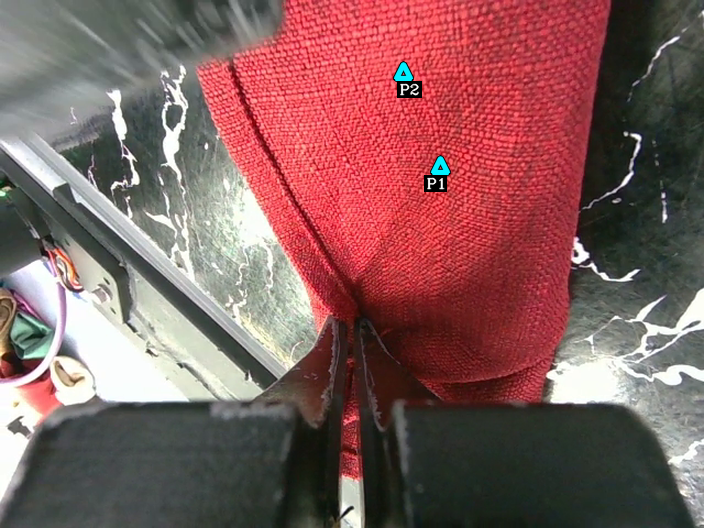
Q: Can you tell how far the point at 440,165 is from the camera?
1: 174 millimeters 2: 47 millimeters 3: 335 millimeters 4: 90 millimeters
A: 4
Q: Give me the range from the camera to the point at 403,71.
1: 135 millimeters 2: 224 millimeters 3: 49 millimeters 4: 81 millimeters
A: 4
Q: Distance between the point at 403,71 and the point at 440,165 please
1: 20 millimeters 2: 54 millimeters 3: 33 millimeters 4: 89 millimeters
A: 1
